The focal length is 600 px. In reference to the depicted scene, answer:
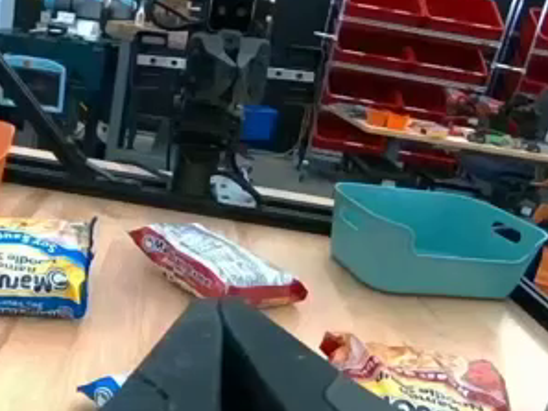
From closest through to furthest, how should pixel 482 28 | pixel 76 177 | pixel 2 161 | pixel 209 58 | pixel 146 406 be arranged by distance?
pixel 146 406, pixel 209 58, pixel 2 161, pixel 76 177, pixel 482 28

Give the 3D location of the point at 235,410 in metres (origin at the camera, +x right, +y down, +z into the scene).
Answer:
(-0.006, 0.030, 0.087)

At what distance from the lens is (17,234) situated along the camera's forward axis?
0.451 metres

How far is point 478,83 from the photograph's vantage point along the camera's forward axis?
176.40 inches

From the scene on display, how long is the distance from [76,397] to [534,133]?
3572 mm

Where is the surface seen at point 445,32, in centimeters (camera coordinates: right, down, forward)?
(113.2, -118.4, 441.3)

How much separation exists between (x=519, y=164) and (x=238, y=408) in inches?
136.48

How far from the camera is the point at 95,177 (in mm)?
725

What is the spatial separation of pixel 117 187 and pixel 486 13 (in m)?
4.297

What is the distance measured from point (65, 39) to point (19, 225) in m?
2.314

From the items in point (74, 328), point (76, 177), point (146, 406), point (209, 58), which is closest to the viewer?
point (146, 406)

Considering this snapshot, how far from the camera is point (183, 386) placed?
0.069 meters

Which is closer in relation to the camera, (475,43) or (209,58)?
(209,58)

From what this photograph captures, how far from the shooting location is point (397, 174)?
10.220 ft

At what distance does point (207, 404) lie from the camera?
66mm

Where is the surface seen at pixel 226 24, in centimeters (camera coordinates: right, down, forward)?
(-5.0, -17.9, 59.8)

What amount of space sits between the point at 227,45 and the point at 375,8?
401.9cm

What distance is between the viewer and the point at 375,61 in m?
4.427

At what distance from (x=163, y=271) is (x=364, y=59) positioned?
4068mm

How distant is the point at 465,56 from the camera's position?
4.535 metres

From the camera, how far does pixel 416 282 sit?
0.633m

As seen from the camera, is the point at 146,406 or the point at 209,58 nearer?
the point at 146,406

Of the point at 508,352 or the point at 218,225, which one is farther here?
the point at 218,225
